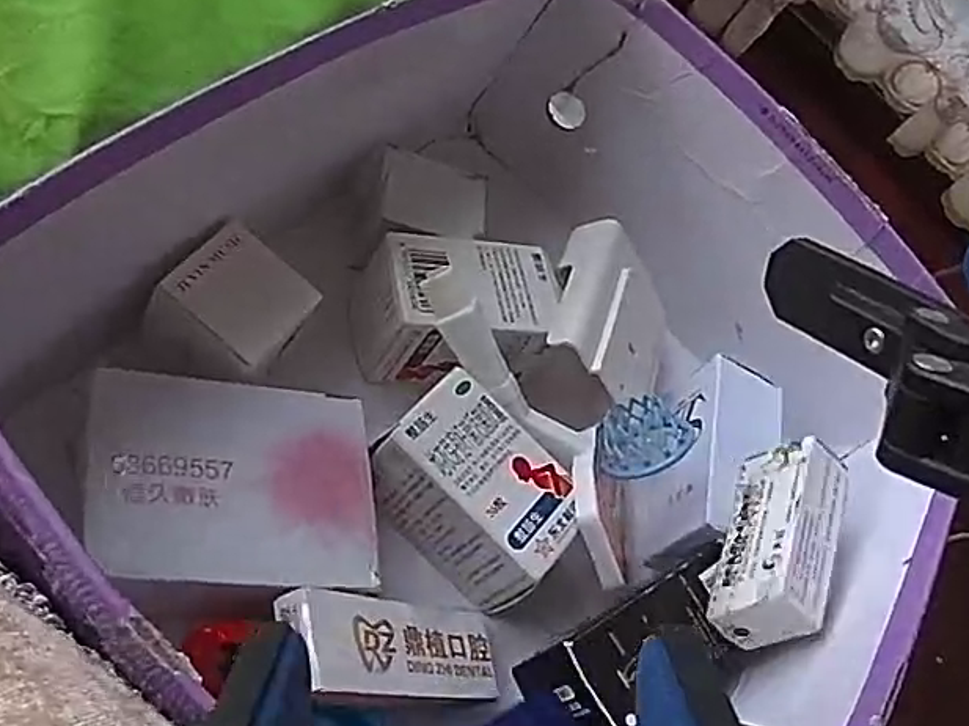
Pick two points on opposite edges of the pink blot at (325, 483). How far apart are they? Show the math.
Physical span ≈ 3.1 cm
Opposite edges: (267, 483), (369, 483)
Span in pixels = 369 - 267 = 102 px
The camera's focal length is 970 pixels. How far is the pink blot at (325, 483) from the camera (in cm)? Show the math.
Distance from the camera = focal length · physical span / span in pixels = 970 · 3.1 / 102 = 29.5 cm
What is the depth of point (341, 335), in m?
0.349
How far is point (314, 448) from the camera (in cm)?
29.1
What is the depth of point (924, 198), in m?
1.551
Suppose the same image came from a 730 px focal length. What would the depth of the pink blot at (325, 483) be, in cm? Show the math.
Distance from the camera = focal length · physical span / span in pixels = 730 · 3.1 / 102 = 22.2 cm
